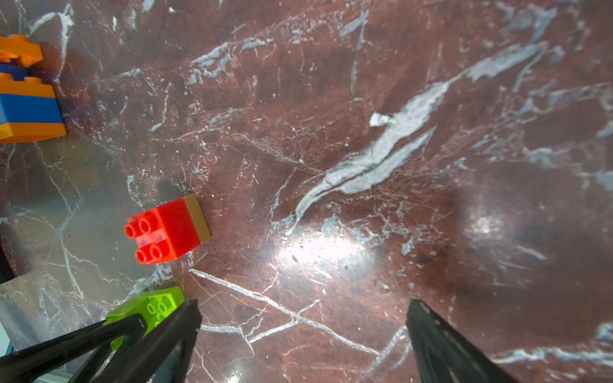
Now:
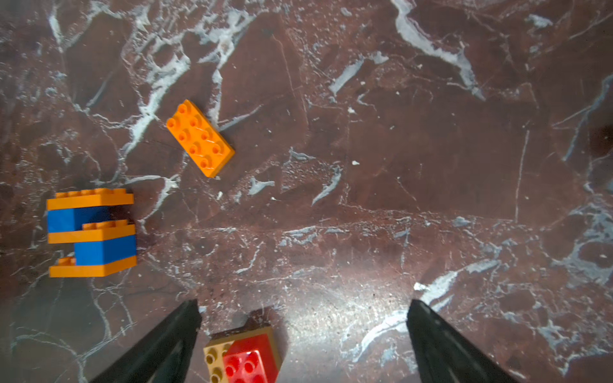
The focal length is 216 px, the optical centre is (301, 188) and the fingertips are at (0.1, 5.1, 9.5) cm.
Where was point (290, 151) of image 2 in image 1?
out of view
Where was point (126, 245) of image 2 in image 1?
[47, 108]
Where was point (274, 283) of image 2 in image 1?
[190, 139]
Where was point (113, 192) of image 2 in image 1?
[11, 38]
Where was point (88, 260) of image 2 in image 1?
out of view
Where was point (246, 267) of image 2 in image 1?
[160, 122]
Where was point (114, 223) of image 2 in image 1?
[22, 79]
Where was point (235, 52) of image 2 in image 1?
out of view
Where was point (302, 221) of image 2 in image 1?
[209, 38]
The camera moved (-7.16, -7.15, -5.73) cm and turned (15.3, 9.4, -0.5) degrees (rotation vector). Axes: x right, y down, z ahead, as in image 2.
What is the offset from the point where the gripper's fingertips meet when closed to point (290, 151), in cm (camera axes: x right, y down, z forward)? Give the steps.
In image 1: out of view, so can't triangulate
Depth by eye ≈ 18.7 cm
Right of the camera ≈ -0.9 cm
Down from the camera ≈ -3.0 cm
From the fingertips = (right, down, depth) - fingertips = (-0.9, -3.0, 18.7) - (0.1, 5.1, 9.5) = (-1.0, -8.1, 9.2) cm
Is that point where the fingertips would close? no
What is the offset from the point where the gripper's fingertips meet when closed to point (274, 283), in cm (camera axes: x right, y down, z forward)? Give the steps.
In image 1: (190, 139)
Lens distortion: small
With the camera's turn undone = (190, 139) rotated by (-15.3, -9.4, 0.5) degrees = (145, 194)
Parallax in x = 145 - 274 = -129 px
Pixels from centre = 145 - 301 = -156 px
Depth = (focal length × move right - pixels from centre × move ahead) / parallax = (216 × (-7.16) - (-156) × (-5.73)) / (-129) = (-1546.56 - 893.88) / (-129) = -2440.44 / (-129) = 18.9 cm
Right of the camera ≈ -2.4 cm
Down from the camera ≈ 7.8 cm
From the fingertips = (right, down, depth) - fingertips = (-2.4, 7.8, 18.9) - (0.1, 5.1, 9.5) = (-2.5, 2.7, 9.4) cm
Is that point where the fingertips would close? no
